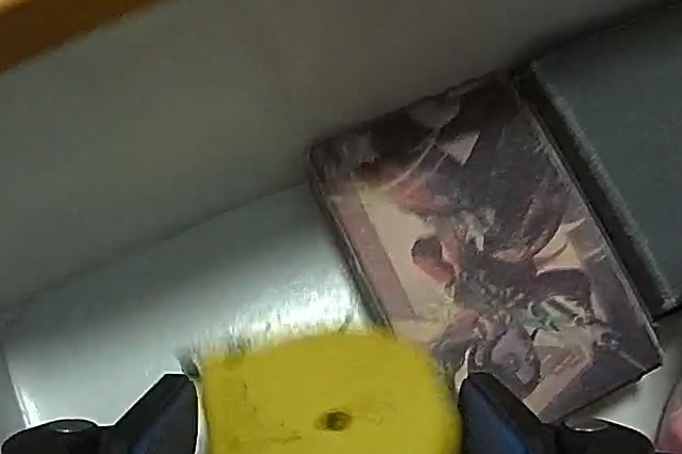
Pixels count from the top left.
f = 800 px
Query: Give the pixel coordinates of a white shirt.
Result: I can't answer that: there isn't a white shirt in the photo.
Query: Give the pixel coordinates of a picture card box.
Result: (x=475, y=225)
